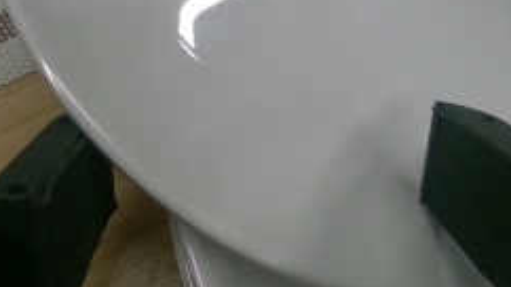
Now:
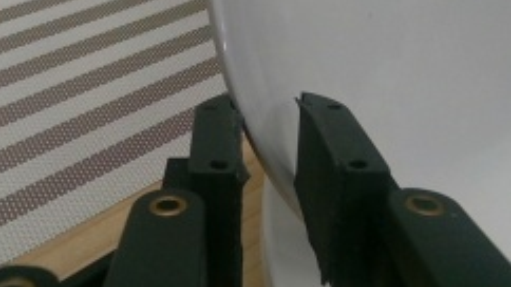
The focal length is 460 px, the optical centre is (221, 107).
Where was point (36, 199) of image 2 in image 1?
out of view
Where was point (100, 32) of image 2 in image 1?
out of view
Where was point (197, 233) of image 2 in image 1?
on the gripper
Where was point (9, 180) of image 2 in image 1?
out of view
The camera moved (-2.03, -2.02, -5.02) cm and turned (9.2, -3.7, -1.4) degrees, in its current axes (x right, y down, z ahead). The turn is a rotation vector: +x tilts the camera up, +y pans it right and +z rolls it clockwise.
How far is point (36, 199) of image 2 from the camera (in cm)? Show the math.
Same point in image 1: out of view, so can't triangulate
Estimated depth ≈ 17.7 cm
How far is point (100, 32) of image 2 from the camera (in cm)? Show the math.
Same point in image 1: out of view, so can't triangulate
Estimated depth ≈ 24.0 cm
